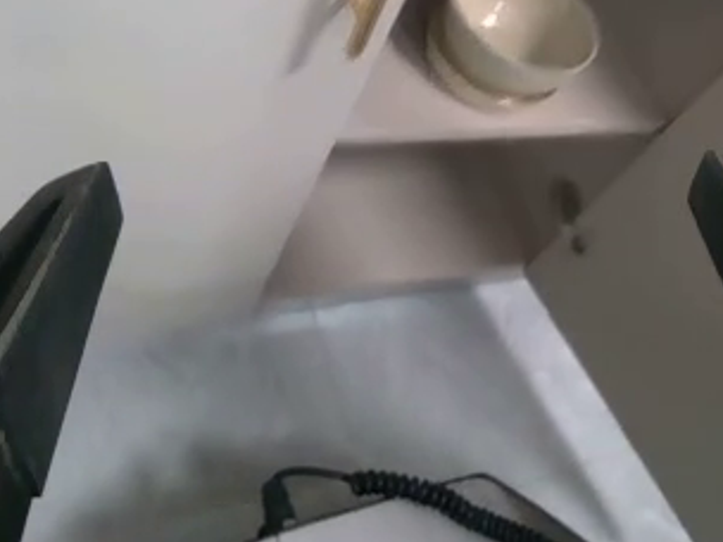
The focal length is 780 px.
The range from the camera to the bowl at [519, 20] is 74 cm.
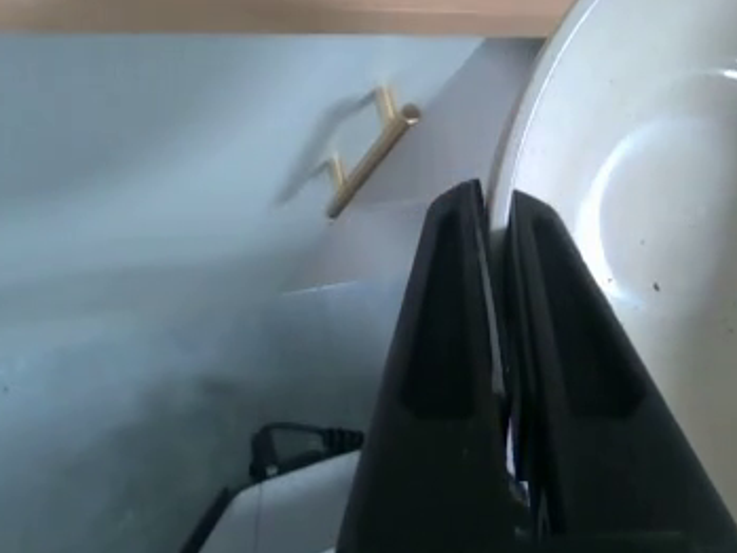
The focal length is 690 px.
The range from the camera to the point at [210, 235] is 57 cm.
